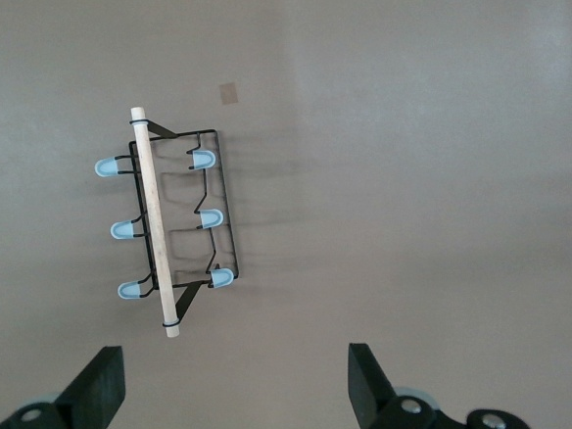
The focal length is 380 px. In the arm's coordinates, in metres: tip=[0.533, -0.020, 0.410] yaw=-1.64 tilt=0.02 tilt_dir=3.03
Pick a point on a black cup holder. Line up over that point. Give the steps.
Black cup holder: at (172, 225)
Spot straight below the gripper: (255, 219)
Gap right in the image ≈ -0.125 m
Gap up in the image ≈ -0.007 m
Image right, in the arm's axes = (cos(yaw), sin(yaw)) = (cos(-1.64), sin(-1.64)) = (-0.069, -0.998)
Image up, in the arm's axes = (-sin(yaw), cos(yaw)) = (0.998, -0.069)
Move = gap right · image right + gap up · image up = -0.125 · (-0.069, -0.998) + (-0.007) · (0.998, -0.069) = (0.002, 0.125) m
New position = tip + move = (0.533, -0.020) + (0.002, 0.125) = (0.535, 0.105) m
Length of the move = √(0.002² + 0.125²) = 0.125 m
Lined up to begin with (within 0.02 m)? 0.125 ≥ 0.02, so no
